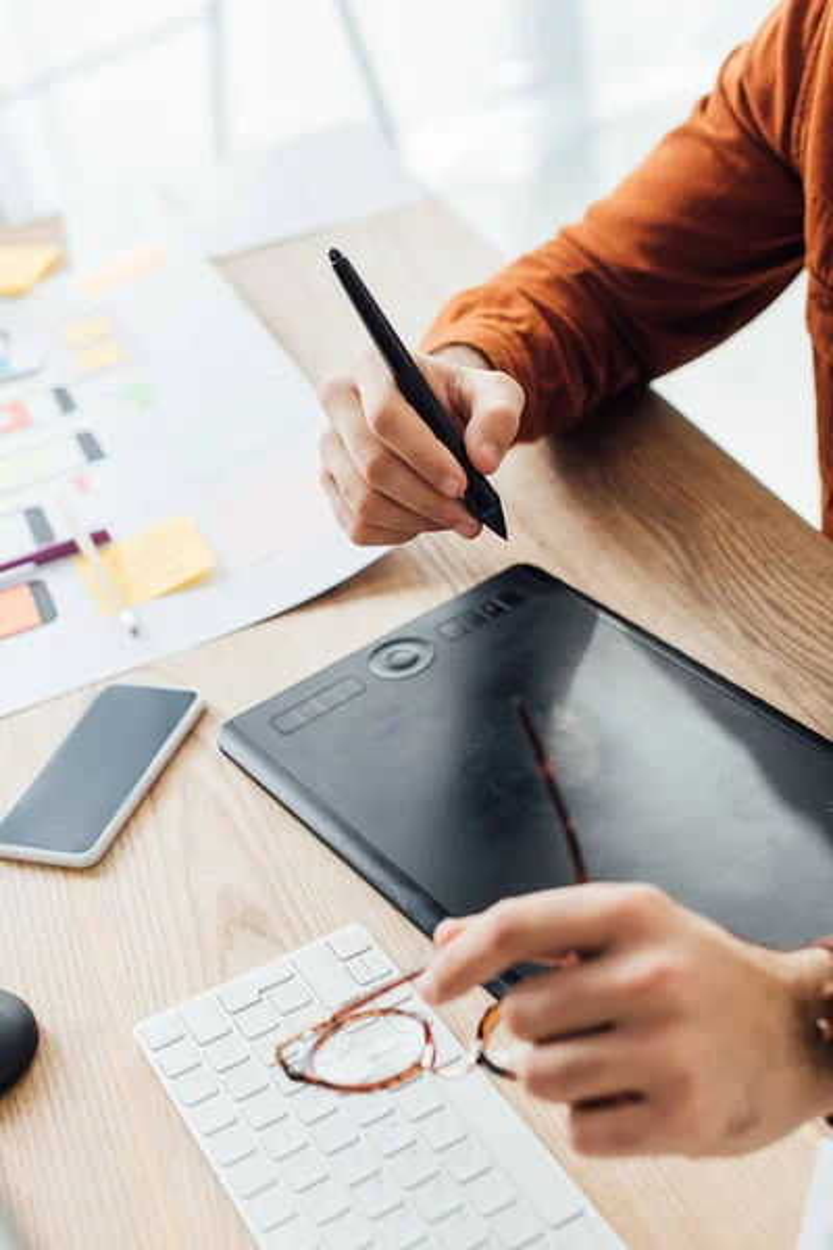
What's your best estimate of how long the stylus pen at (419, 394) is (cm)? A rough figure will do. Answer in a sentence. The longest visible dimension of the stylus pen at (419, 394) is 15 cm.
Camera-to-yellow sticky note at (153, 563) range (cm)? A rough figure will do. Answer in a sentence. The range from the camera to the yellow sticky note at (153, 563) is 105 cm.
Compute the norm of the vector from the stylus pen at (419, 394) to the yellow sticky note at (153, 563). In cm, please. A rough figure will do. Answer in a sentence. The Euclidean distance from the stylus pen at (419, 394) to the yellow sticky note at (153, 563) measures 18 cm.
